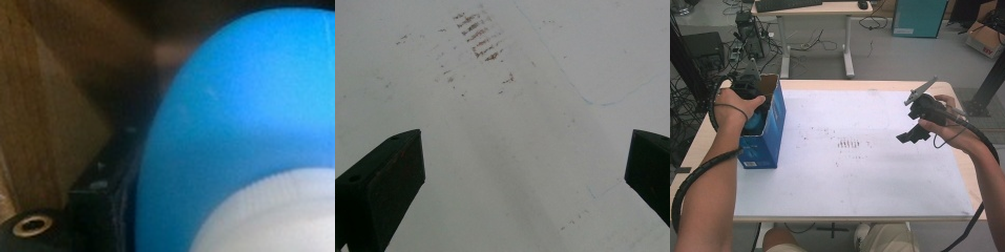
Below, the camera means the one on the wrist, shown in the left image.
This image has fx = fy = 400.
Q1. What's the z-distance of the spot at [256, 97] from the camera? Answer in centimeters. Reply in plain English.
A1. The range from the camera to the spot at [256, 97] is 6.8 centimeters.

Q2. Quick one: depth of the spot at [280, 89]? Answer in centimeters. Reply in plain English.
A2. The spot at [280, 89] has a depth from the camera of 6.7 centimeters.

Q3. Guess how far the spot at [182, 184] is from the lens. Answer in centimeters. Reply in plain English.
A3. The spot at [182, 184] is at a depth of 7.3 centimeters.

